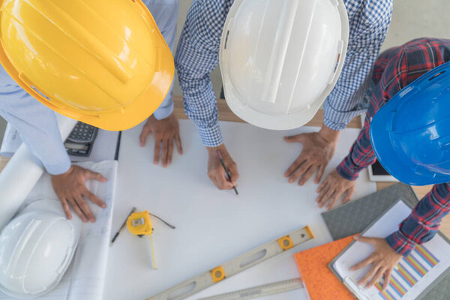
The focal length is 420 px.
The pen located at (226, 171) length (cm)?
13.9 cm
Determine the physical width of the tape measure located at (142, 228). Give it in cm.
5.7 cm
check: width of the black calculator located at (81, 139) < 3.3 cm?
no
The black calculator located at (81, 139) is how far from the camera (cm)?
126.2 cm
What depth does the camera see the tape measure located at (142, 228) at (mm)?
1128 mm
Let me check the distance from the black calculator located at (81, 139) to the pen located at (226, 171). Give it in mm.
451 mm
